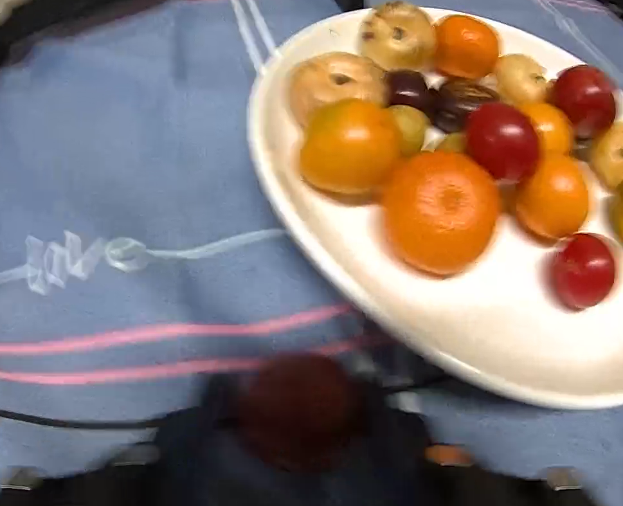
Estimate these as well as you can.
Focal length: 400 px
- camera depth of pixel (311, 61): 16.6 cm
- pixel (602, 204) ↔ pixel (311, 61) distance: 16.9 cm
- lens-to-pixel (141, 206) distance: 16.5 cm
- depth reading for pixel (101, 161): 18.0 cm
